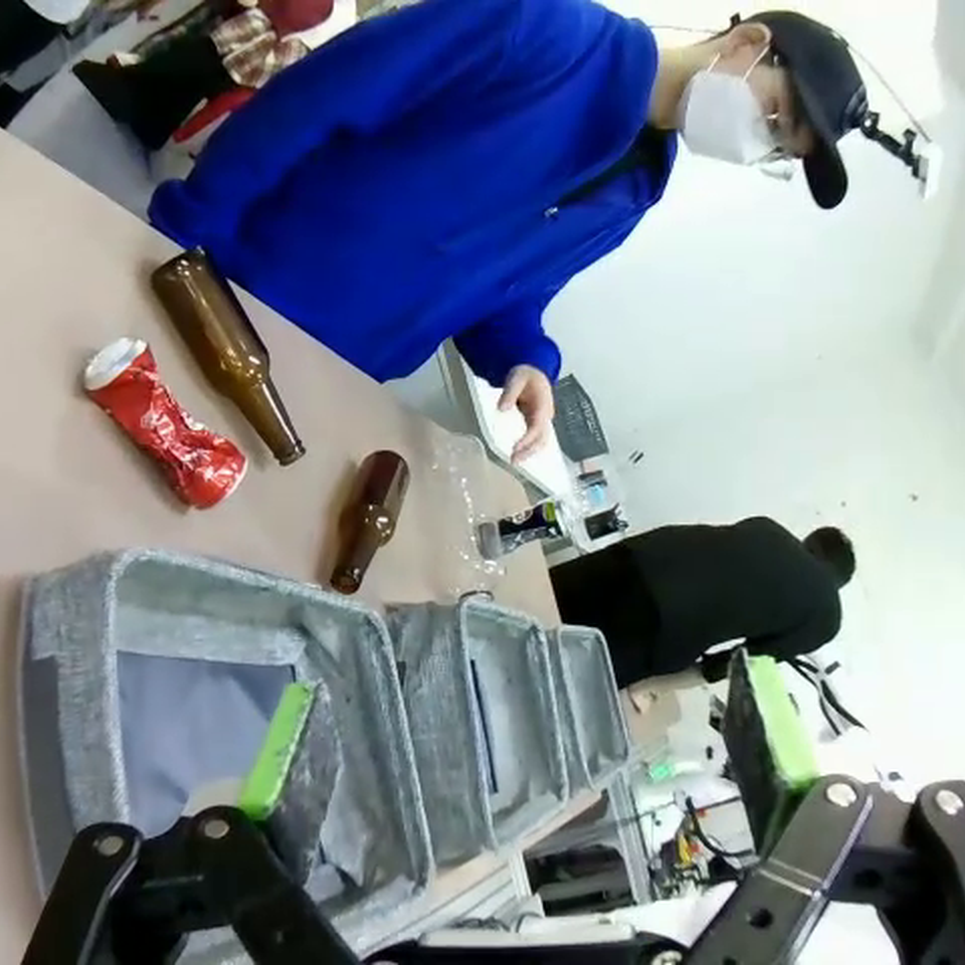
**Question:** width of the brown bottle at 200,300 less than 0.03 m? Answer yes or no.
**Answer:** no

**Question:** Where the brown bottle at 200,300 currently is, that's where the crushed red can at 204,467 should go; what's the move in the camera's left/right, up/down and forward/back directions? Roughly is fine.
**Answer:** left: 0.02 m, then up: 0.13 m, then forward: 0.06 m

